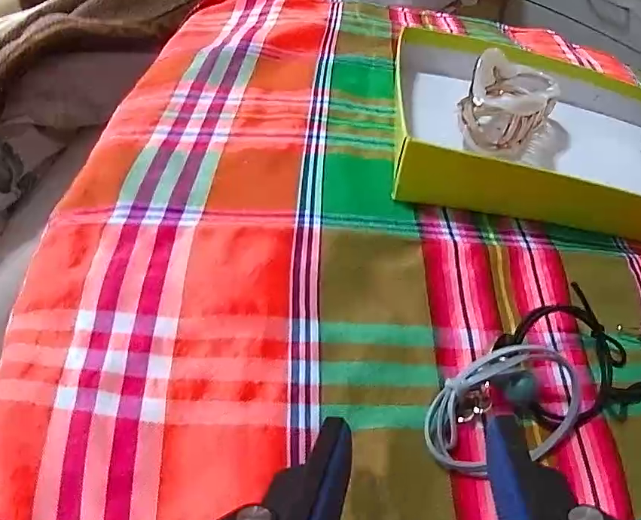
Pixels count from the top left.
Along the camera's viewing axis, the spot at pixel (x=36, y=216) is 13.6 in out.
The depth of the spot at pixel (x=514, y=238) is 7.9 in.
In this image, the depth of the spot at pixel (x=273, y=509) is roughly 3.2 in.
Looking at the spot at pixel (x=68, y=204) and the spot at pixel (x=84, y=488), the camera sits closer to the spot at pixel (x=84, y=488).
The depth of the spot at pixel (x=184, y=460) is 5.1 in.
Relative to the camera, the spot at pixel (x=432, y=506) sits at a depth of 4.9 in.
